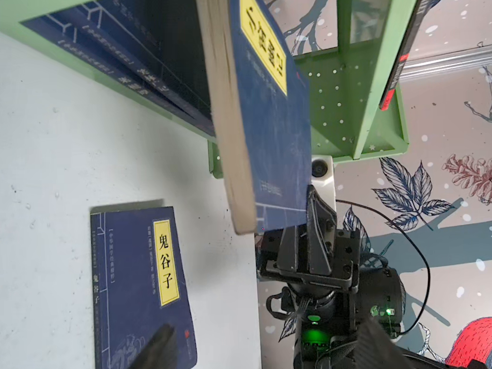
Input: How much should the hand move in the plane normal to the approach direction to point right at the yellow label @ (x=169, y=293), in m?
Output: Move 0.114 m left and 0.226 m down.
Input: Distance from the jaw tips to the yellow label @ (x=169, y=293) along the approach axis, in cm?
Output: Estimated 21.3 cm.
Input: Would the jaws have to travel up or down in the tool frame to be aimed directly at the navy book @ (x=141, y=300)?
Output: It's down.
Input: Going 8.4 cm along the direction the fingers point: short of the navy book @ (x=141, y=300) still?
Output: Yep.
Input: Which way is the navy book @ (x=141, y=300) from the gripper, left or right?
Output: From what I can see, left.
